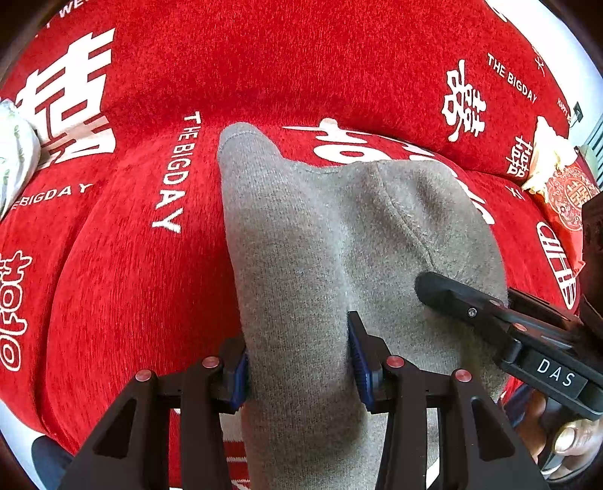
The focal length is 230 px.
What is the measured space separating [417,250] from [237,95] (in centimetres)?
36.6

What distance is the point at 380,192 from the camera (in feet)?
0.552

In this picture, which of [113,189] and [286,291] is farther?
[113,189]

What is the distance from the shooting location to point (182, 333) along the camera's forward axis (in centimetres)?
15.2

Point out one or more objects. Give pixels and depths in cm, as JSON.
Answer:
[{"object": "red blanket", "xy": [113, 264], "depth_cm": 16.8}, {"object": "small grey knit garment", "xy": [320, 234], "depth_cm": 11.7}]

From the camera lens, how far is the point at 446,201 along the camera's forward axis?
0.486 ft

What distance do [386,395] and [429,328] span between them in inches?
2.85

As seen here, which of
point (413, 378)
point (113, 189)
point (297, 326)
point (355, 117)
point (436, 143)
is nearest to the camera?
point (413, 378)

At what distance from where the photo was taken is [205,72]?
0.255 meters

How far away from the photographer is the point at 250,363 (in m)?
0.083

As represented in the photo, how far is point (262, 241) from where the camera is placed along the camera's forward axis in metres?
0.104

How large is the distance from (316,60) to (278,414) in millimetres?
427

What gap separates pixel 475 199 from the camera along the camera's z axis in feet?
1.178

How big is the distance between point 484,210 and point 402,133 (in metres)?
0.230

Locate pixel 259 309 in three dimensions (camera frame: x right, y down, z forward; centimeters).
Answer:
(-1.8, 2.1, 9.2)

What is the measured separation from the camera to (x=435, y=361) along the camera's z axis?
0.368 feet

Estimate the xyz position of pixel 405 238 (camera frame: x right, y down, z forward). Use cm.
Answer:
(6.9, -1.3, 14.7)

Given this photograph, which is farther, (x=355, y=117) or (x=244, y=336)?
(x=355, y=117)
